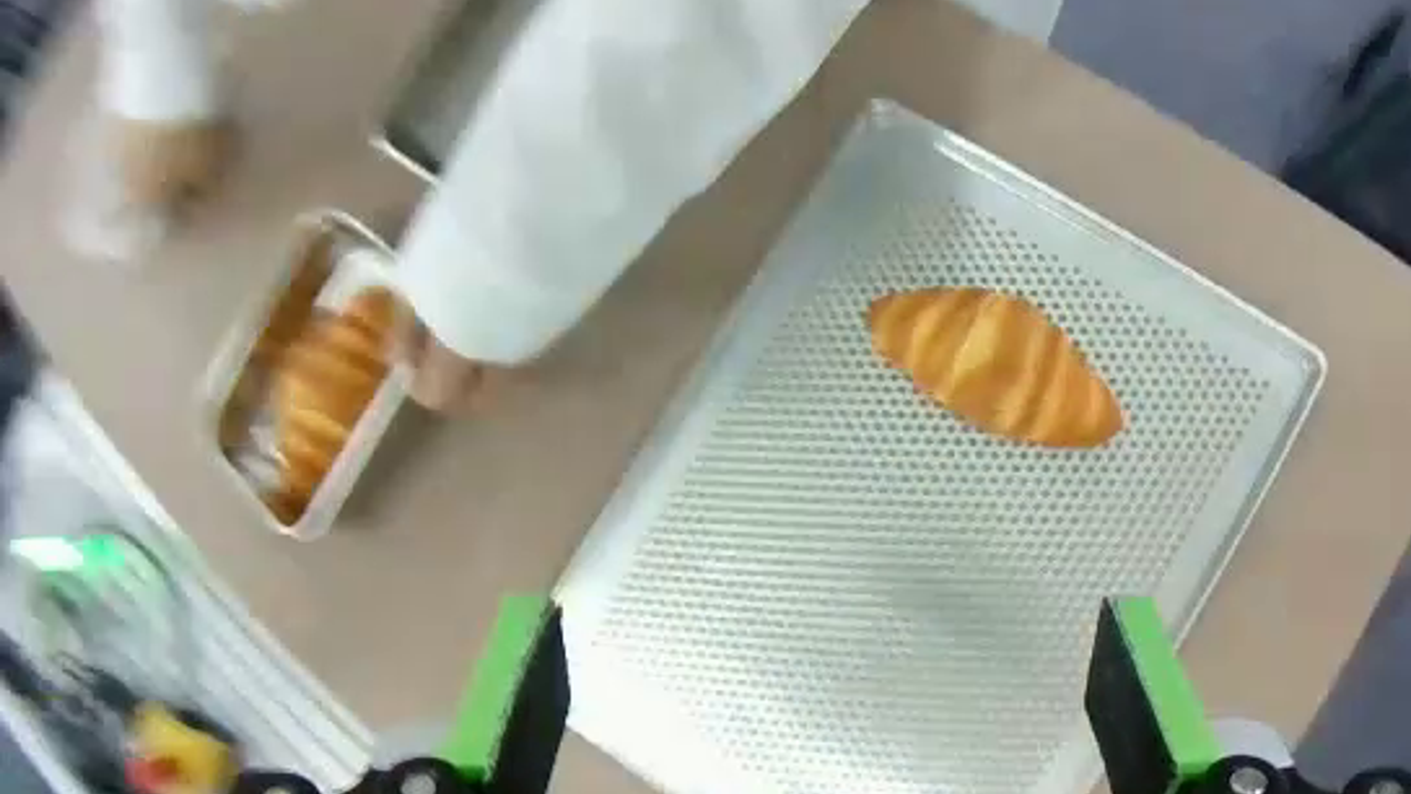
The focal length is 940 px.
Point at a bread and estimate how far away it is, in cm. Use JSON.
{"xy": [981, 351], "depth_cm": 46.8}
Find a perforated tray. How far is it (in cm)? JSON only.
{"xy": [833, 592], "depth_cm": 50.5}
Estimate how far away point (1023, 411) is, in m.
0.47
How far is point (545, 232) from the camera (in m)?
0.39
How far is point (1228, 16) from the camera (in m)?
1.47
